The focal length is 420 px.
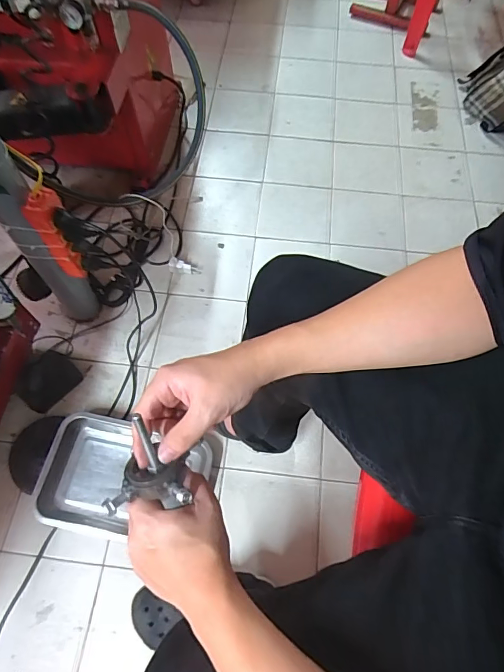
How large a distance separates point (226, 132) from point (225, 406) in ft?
4.11

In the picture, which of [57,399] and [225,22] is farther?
[225,22]

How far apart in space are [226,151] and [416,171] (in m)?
0.59

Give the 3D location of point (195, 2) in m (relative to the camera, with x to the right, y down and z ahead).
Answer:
(-0.234, -1.371, 1.725)

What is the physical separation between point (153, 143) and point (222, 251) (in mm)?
601

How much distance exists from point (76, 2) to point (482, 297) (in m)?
0.90

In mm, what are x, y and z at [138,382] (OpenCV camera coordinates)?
(-264, 109, 973)

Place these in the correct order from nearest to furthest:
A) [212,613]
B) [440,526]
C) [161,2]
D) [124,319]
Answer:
[212,613] → [440,526] → [124,319] → [161,2]

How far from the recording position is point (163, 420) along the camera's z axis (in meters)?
0.37

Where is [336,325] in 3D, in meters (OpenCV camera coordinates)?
(0.071, -0.009, 0.357)

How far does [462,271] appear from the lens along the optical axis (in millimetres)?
352

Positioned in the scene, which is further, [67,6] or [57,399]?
[57,399]

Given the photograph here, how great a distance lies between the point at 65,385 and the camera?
946 millimetres

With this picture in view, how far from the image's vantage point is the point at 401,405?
1.226ft

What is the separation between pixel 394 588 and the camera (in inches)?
12.83

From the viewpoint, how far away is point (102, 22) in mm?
862

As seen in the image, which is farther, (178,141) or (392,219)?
(178,141)

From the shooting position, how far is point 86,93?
0.83 m

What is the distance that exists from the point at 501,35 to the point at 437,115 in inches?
34.15

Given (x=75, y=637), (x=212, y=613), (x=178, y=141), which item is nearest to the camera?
(x=212, y=613)

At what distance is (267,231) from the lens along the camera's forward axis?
1.16 m

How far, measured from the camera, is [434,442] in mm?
368

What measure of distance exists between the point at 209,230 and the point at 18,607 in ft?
3.05
